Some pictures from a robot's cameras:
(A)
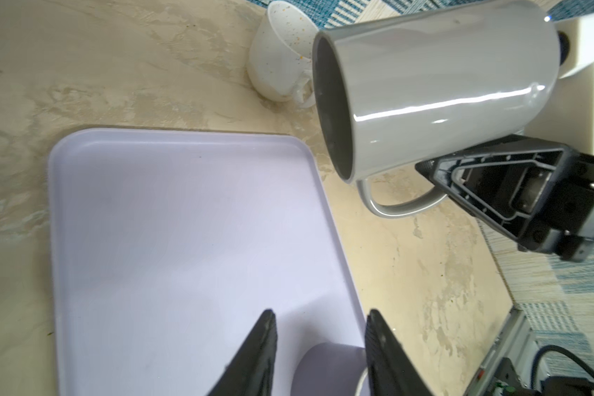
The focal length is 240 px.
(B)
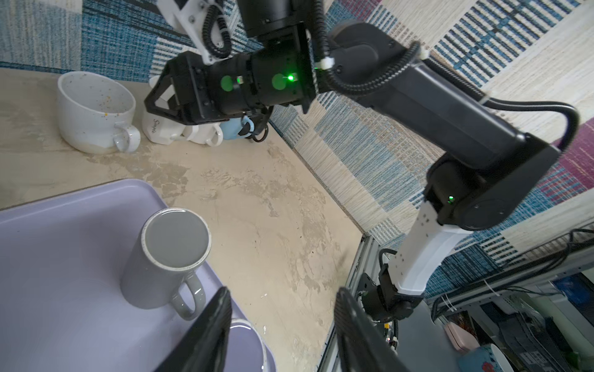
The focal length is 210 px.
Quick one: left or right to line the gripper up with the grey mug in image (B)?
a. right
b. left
b.
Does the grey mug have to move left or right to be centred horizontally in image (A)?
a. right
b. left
b.
